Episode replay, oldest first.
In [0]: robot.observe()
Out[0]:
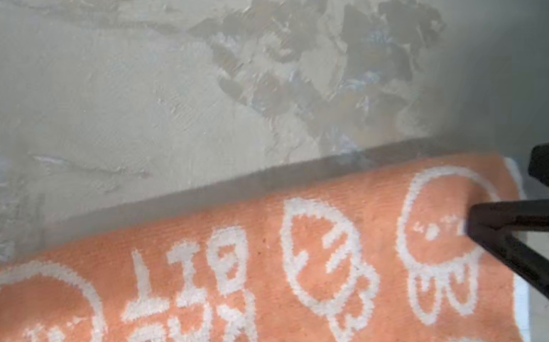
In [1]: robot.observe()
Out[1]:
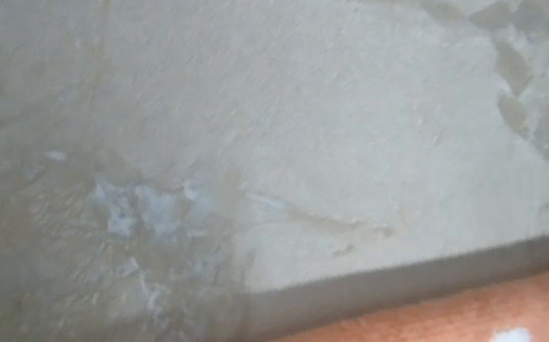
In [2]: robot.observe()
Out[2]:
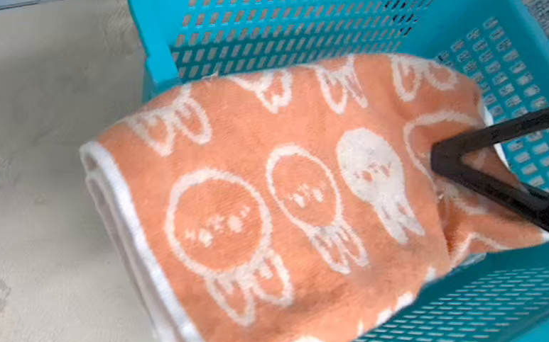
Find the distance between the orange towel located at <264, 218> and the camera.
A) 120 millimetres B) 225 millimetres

B

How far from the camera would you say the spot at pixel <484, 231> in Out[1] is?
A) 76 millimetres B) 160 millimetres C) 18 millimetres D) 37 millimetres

B

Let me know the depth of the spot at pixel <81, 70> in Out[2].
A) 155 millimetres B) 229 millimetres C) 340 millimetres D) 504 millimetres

C

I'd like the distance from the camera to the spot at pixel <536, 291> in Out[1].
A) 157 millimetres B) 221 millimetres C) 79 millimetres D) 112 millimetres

A

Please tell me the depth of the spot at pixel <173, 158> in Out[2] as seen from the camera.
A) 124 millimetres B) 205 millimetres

B

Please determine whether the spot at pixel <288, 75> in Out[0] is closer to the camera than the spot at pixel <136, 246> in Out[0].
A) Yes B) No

B

